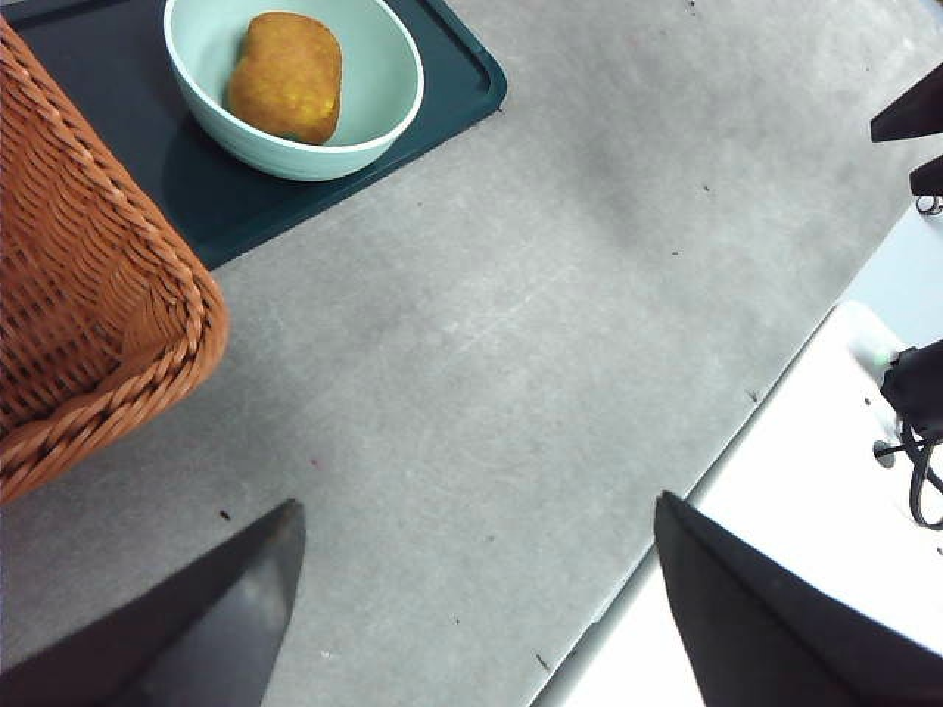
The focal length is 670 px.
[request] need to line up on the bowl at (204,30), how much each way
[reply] left: 137 mm and up: 104 mm
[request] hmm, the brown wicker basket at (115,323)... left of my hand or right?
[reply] left
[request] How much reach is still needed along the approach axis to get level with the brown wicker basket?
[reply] 160 mm
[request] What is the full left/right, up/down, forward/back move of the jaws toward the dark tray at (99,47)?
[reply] left: 195 mm, up: 98 mm and forward: 267 mm
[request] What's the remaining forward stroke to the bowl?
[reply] 257 mm
